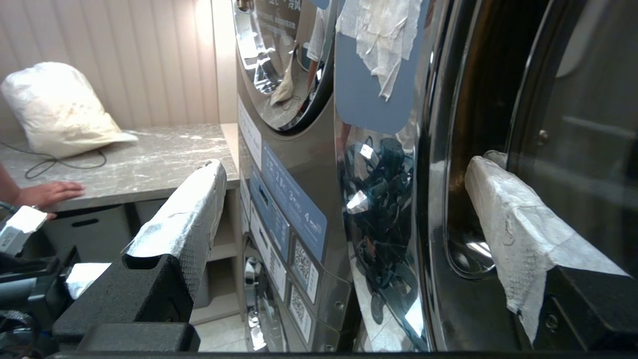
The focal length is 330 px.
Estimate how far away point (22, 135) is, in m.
1.243
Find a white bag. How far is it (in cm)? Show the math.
Position in the image: (67, 123)
Opposite edges: (42, 62), (88, 150)
Apparent span = √((88 − 42)² + (150 − 62)²) = 99 px
True span ≈ 33.9 cm
Depth = focal length × true span ÷ apparent span = 330 × 33.9 ÷ 99 = 113.0 cm
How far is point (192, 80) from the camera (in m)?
1.461
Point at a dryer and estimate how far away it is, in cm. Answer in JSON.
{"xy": [302, 310], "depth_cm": 66.3}
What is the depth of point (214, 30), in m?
1.400
